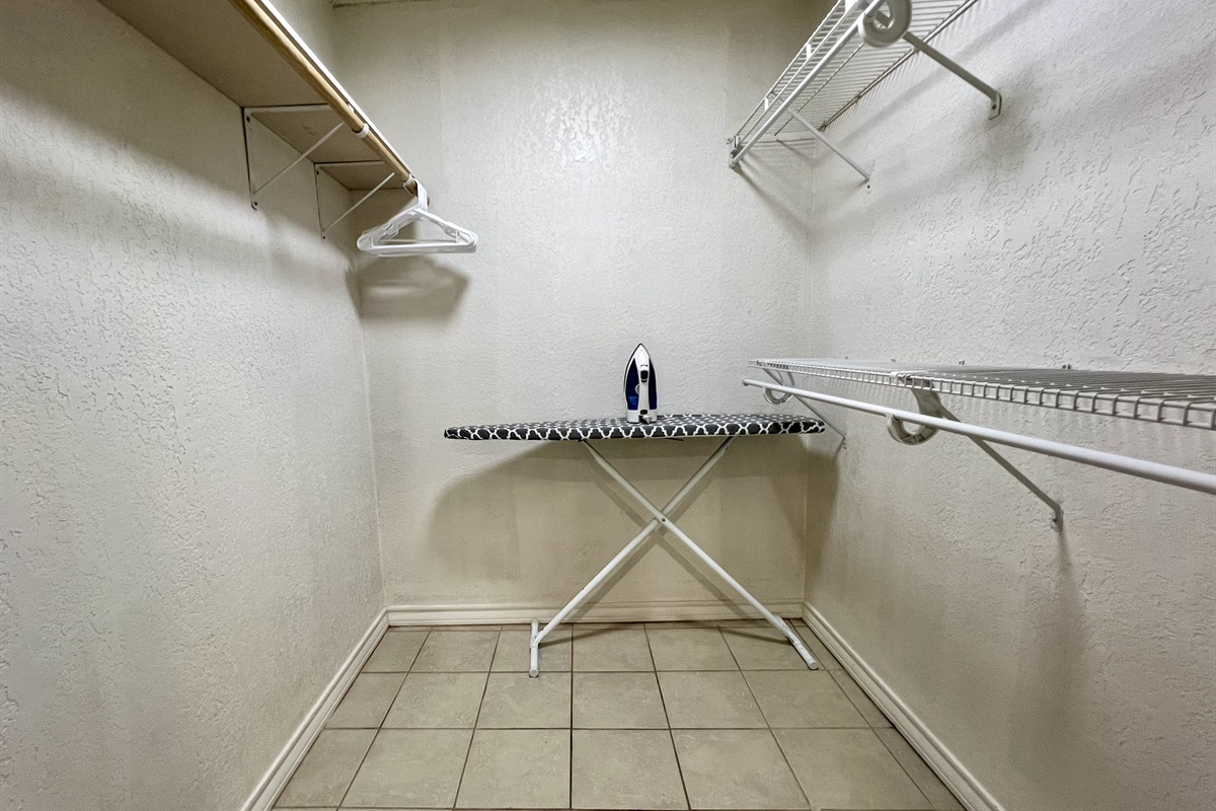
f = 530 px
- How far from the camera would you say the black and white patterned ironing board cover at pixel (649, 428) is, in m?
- Roughly 1.810 m.
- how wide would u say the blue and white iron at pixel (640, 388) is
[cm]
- Roughly 11.9 cm.
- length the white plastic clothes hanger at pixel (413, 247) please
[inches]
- Roughly 16.3 in.
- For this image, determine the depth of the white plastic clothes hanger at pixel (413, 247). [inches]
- Roughly 73.4 in.
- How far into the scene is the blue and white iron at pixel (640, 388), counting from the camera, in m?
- Roughly 1.973 m.
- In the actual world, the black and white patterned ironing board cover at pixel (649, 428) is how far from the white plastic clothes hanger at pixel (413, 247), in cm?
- Roughly 103.9 cm.
